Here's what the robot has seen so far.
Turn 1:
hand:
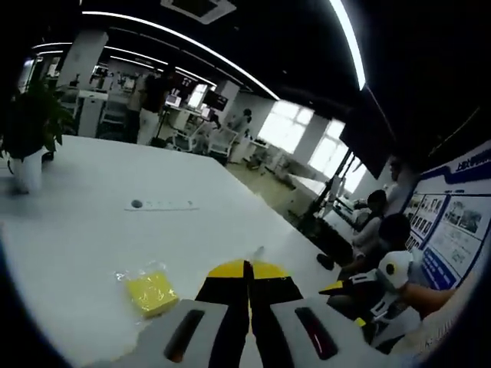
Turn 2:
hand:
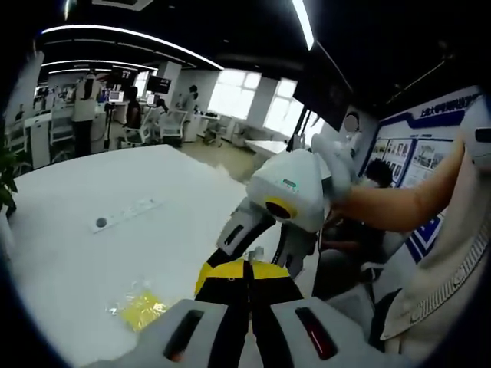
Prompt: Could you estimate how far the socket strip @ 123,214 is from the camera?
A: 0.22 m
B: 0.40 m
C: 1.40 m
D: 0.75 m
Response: B

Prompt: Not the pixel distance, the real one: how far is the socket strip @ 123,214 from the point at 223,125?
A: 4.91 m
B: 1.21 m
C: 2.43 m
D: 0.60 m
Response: A

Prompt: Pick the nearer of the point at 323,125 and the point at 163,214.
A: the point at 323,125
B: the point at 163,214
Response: B

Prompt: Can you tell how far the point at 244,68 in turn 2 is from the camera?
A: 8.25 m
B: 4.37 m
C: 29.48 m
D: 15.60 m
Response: B

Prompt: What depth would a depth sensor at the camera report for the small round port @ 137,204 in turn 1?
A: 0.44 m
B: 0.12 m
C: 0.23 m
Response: A

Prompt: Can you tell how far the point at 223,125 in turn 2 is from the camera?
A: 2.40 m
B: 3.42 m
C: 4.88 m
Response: C

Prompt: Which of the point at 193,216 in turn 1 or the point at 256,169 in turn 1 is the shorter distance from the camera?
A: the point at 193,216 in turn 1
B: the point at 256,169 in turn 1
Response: A

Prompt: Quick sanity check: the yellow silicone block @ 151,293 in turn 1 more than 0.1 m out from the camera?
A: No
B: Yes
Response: B

